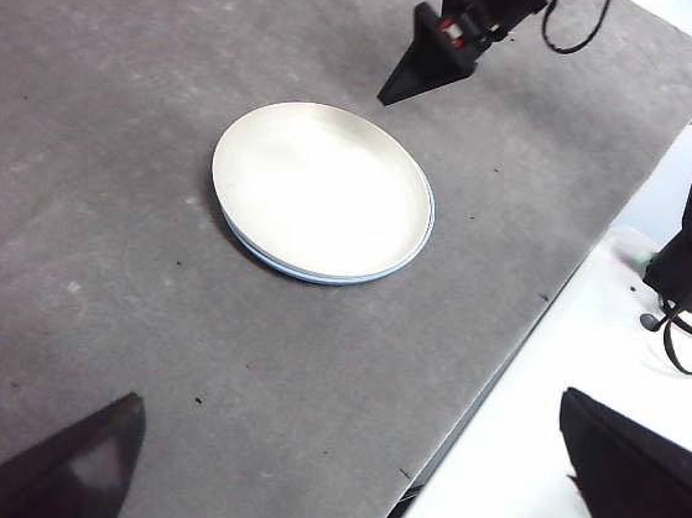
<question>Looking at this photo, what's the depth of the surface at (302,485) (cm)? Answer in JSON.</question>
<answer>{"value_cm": 39.0}</answer>
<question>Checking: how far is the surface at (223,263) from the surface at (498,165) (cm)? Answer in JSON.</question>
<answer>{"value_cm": 32.5}</answer>
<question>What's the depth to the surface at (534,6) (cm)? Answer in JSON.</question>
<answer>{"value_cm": 48.4}</answer>
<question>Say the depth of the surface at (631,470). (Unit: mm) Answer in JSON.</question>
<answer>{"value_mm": 92}</answer>
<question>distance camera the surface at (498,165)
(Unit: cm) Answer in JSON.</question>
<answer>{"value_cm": 62.2}</answer>
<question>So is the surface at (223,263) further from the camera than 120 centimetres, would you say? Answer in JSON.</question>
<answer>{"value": false}</answer>
